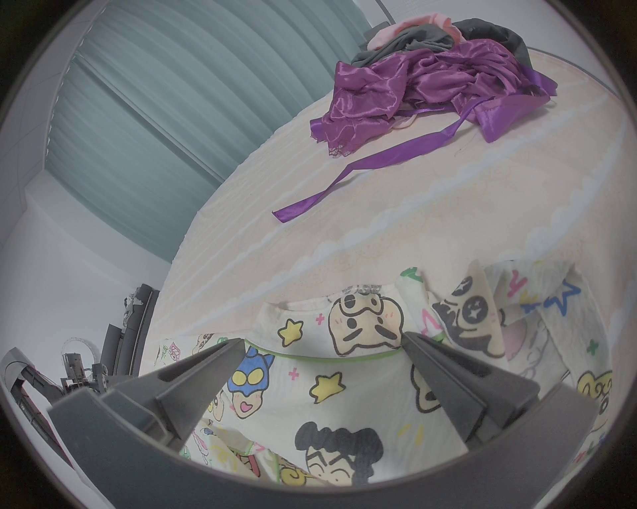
### How far away from the viewer does the spot at [400, 340] sit? [m]
0.086 meters

### Estimate depth: the spot at [254, 134]. [m]
1.145 meters

### depth from camera for the spot at [233, 142]
[m]
1.157 meters

### Who's closer to the camera, the spot at [409, 332] or the spot at [457, 131]?
The spot at [409, 332]

### What depth does the camera see the spot at [184, 322] at? [m]
0.295 meters

